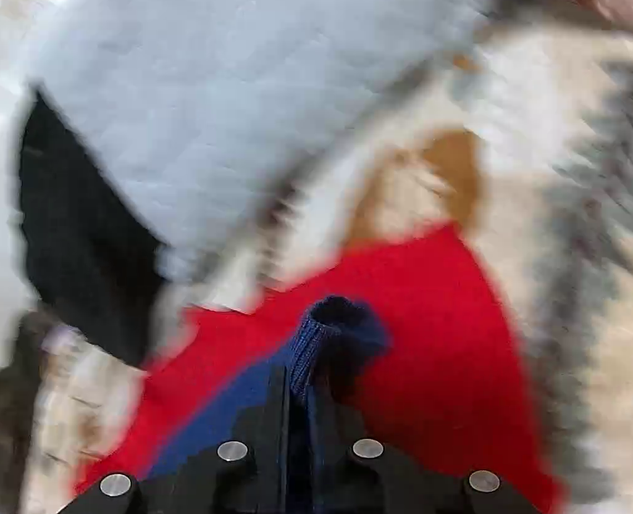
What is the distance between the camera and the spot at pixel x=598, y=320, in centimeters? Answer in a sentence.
Seen from the camera, the spot at pixel x=598, y=320 lies at a depth of 12.0 cm.
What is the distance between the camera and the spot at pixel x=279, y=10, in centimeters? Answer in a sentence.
Seen from the camera, the spot at pixel x=279, y=10 lies at a depth of 28.0 cm.
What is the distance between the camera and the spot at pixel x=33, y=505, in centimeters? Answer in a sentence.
Seen from the camera, the spot at pixel x=33, y=505 lies at a depth of 44.3 cm.
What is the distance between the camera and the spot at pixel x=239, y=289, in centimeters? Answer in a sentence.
Seen from the camera, the spot at pixel x=239, y=289 lies at a depth of 32.7 cm.
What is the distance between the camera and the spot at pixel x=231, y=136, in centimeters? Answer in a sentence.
Seen from the camera, the spot at pixel x=231, y=136 lies at a depth of 31.0 cm.
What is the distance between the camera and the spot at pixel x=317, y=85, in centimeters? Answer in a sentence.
Seen from the camera, the spot at pixel x=317, y=85 lies at a depth of 29.2 cm.
